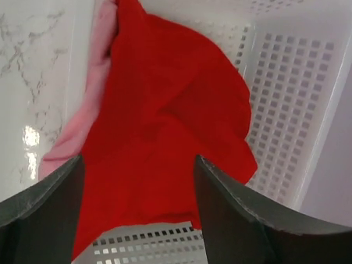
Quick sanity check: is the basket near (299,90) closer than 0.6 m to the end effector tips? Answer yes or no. Yes.
